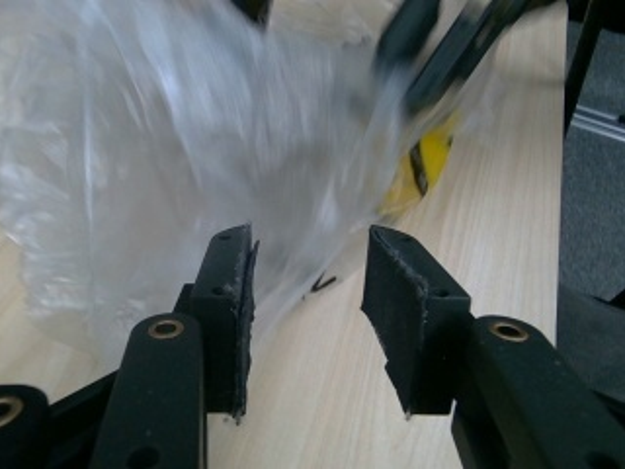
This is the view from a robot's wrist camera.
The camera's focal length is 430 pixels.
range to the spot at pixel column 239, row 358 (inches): 3
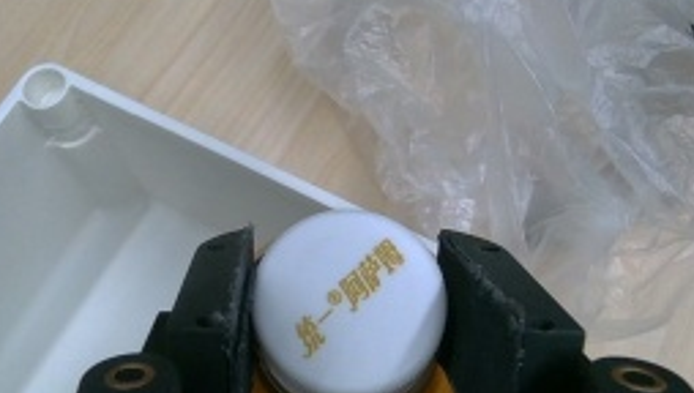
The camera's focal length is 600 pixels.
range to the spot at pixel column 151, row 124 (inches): 8
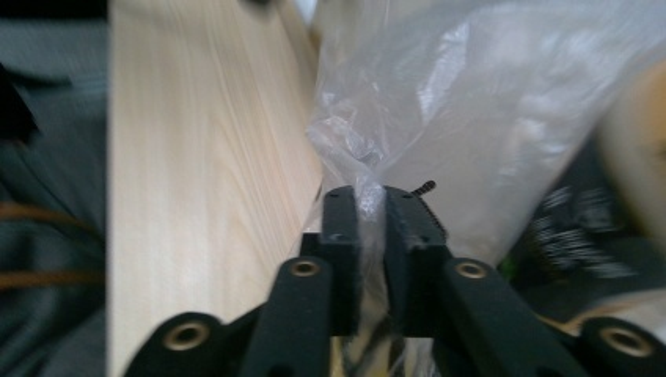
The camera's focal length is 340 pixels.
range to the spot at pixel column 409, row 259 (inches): 3
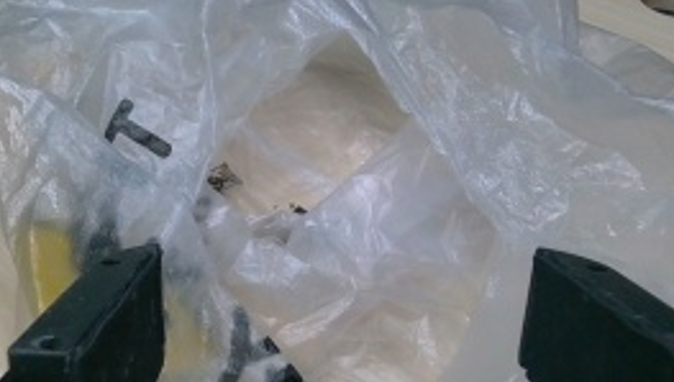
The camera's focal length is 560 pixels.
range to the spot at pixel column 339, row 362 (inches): 7
